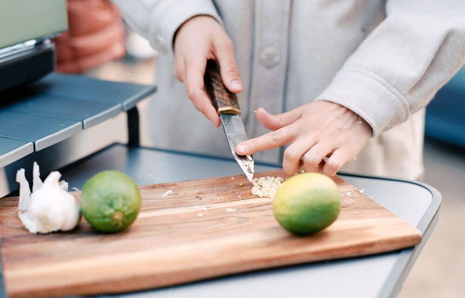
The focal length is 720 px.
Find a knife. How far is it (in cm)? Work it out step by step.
Location: (228, 115)
Edges: (208, 60), (251, 180)
Span in pixels = √((251 - 208)² + (180 - 60)²) = 127 px
Actual span ≈ 16.2 cm
Depth = focal length × actual span / span in pixels = 720 × 16.2 / 127 = 91.8 cm
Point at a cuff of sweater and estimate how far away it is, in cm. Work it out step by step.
Location: (368, 98)
Edges: (331, 82), (407, 116)
Span in pixels = √((407 - 331)² + (116 - 82)²) = 83 px
Actual span ≈ 10.5 cm
Depth = focal length × actual span / span in pixels = 720 × 10.5 / 83 = 91.1 cm
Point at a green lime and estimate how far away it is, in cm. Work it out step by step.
Location: (307, 203)
Edges: (274, 215), (338, 191)
Span in pixels = √((338 - 274)² + (215 - 191)²) = 68 px
Actual span ≈ 7.1 cm
Depth = focal length × actual span / span in pixels = 720 × 7.1 / 68 = 75.2 cm
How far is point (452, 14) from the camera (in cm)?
89.4
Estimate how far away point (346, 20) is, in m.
0.995
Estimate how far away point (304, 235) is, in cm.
75.6
